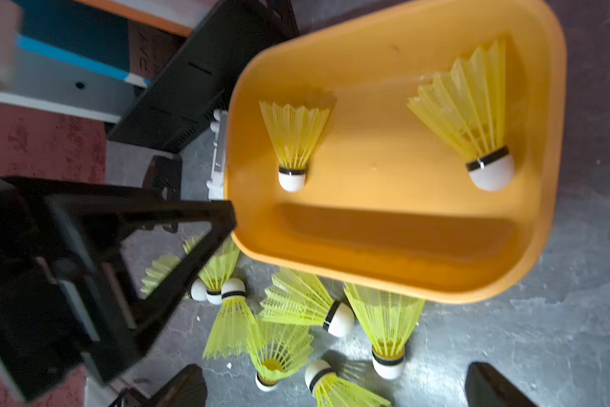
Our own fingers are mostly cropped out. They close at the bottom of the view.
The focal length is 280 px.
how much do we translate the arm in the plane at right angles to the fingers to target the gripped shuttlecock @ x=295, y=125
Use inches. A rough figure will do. To line the gripper up with the gripped shuttlecock @ x=295, y=125, it should move 1 in left and 2 in up.
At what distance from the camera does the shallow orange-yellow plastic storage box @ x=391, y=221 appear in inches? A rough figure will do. In camera coordinates, the shallow orange-yellow plastic storage box has a depth of 10 in.
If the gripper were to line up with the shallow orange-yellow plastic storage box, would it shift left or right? Relative to the end effector, the shallow orange-yellow plastic storage box falls on the right.
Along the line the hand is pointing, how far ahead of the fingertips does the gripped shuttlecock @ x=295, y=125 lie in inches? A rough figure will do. The approach-axis offset between the TCP and the gripped shuttlecock @ x=295, y=125 is 8 in.
